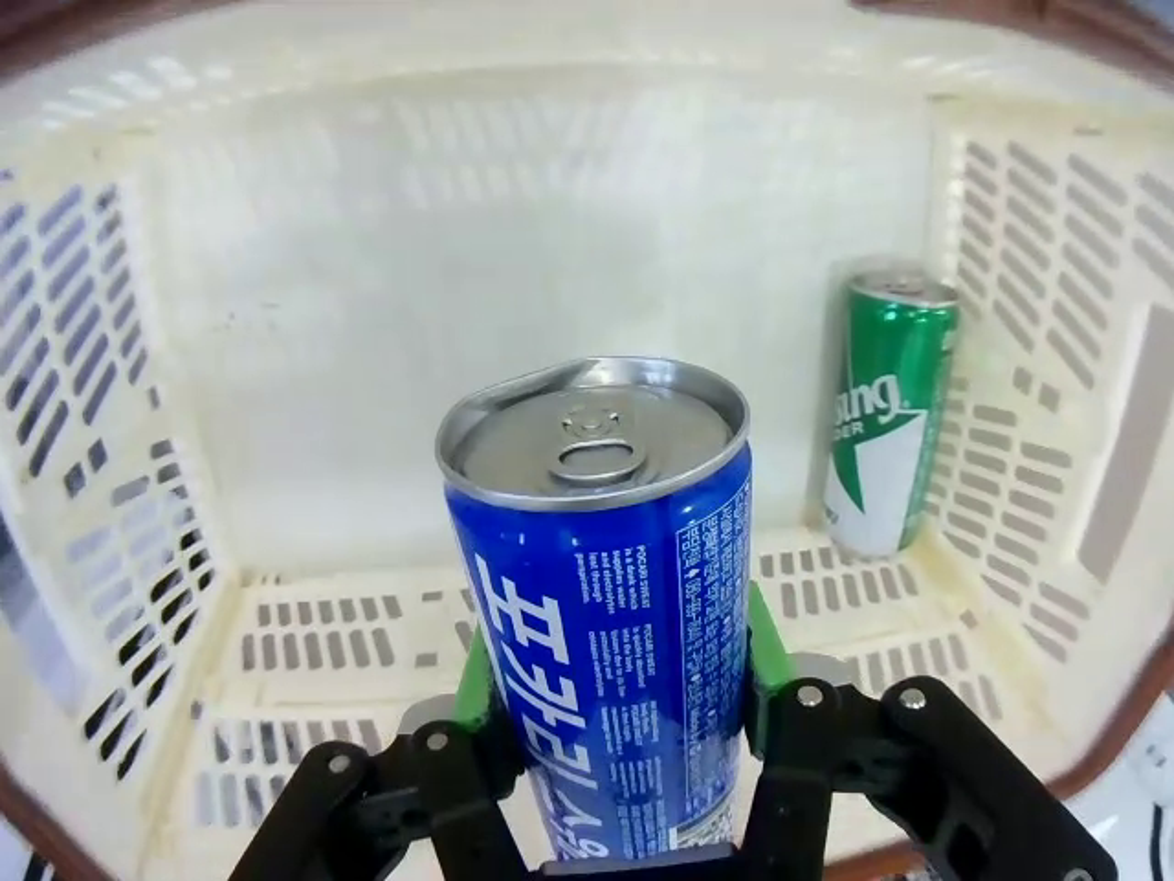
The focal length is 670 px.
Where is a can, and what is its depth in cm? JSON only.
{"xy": [597, 472], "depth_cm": 9.4}
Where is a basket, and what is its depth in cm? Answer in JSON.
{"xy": [296, 224], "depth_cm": 25.0}
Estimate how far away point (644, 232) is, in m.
0.272
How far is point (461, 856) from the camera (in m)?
0.077
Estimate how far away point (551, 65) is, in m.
0.234
